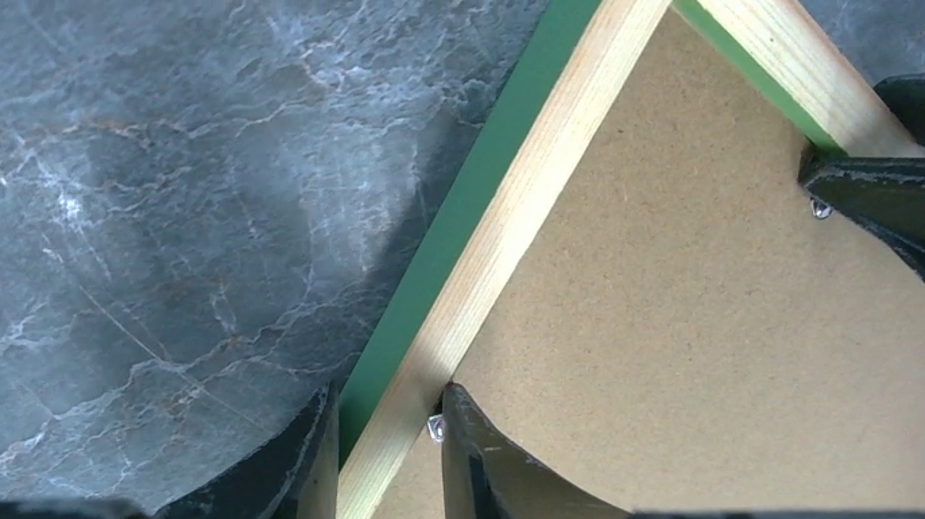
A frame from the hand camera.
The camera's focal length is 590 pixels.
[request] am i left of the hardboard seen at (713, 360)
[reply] Yes.
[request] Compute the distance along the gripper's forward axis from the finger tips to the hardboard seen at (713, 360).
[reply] Estimated 2.9cm.
